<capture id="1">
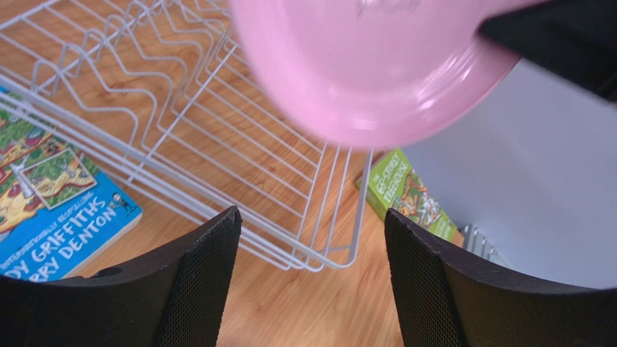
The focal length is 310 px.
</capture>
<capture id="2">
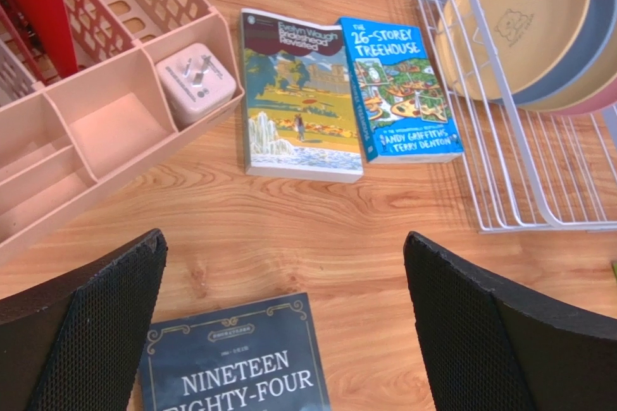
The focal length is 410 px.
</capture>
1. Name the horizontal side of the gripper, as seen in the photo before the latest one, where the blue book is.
left
